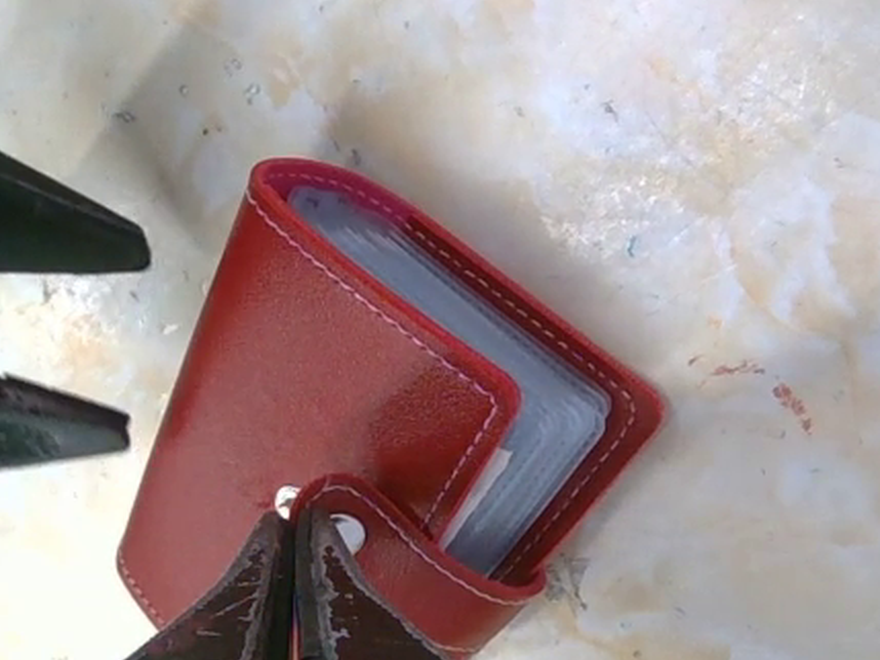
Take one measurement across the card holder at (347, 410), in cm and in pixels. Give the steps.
Actual size ~ 7.9 cm
Edges: (181, 372), (580, 517)
Size in the image = sqrt((580 - 181)**2 + (517 - 372)**2) = 425 px
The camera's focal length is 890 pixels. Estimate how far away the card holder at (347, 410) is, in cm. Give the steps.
Depth = focal length * actual size / size in the image = 890 * 7.9 / 425 = 16.5 cm
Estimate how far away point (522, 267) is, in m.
0.16
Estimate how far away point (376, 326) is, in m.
0.14
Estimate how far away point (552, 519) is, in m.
0.16
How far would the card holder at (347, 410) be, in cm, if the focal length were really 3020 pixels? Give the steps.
Depth = focal length * actual size / size in the image = 3020 * 7.9 / 425 = 56.1 cm
